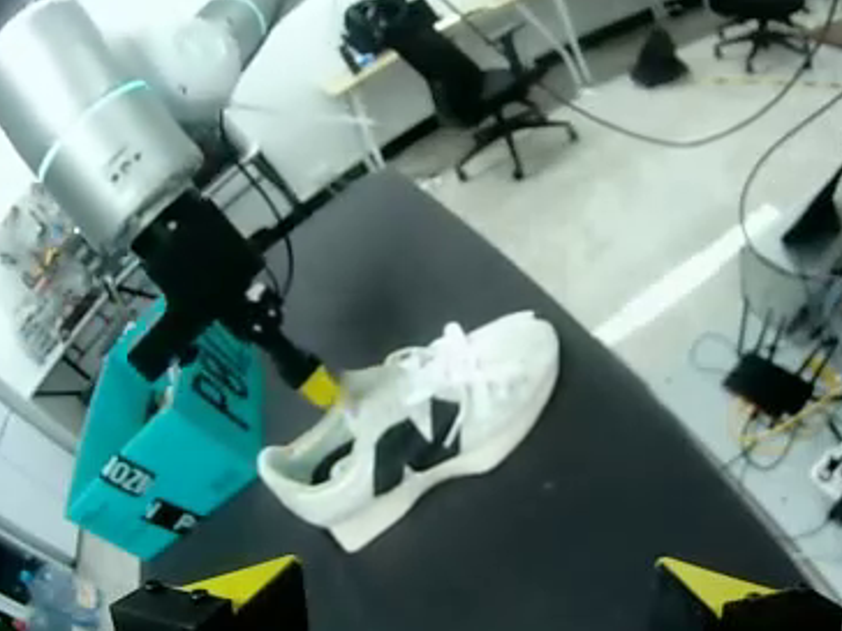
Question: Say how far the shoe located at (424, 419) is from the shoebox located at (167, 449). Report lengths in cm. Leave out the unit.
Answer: 33.7

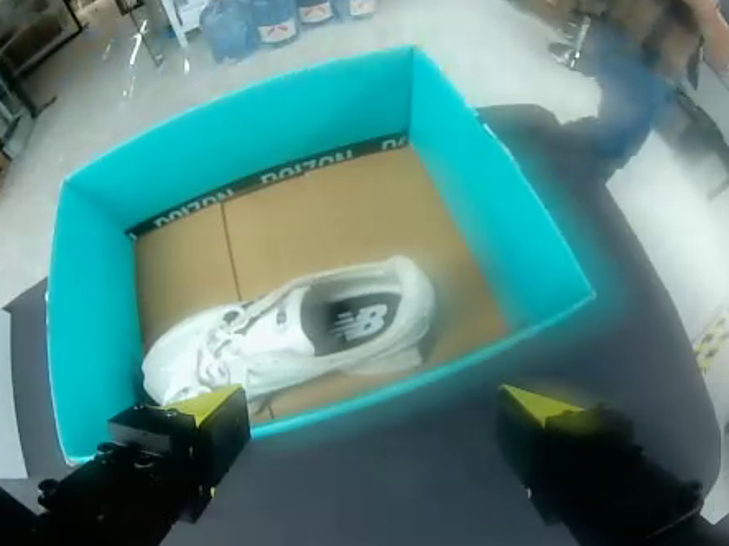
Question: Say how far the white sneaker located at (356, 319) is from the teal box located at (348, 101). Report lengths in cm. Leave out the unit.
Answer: 22.4

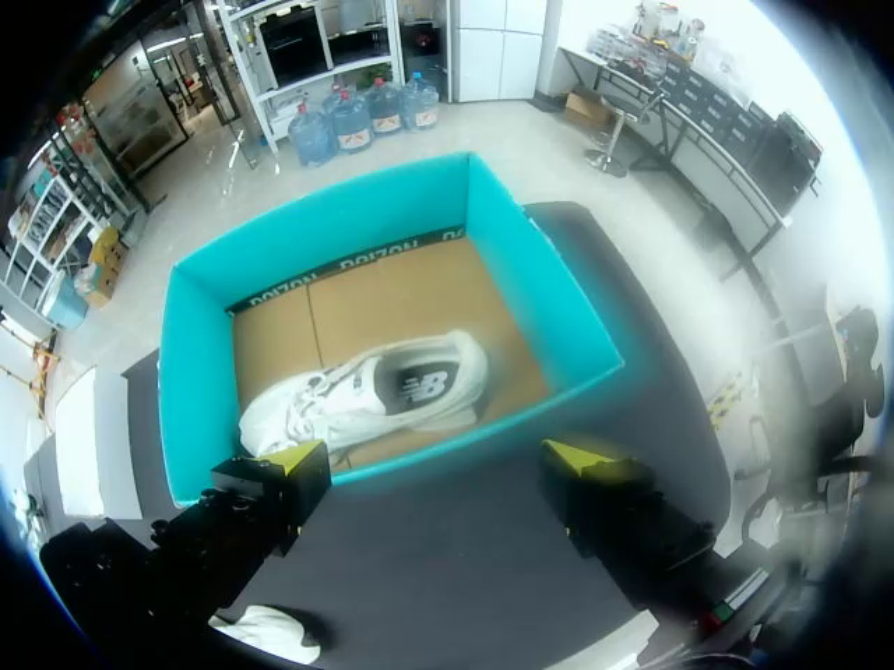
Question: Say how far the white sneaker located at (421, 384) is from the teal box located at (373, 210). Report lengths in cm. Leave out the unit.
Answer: 21.6

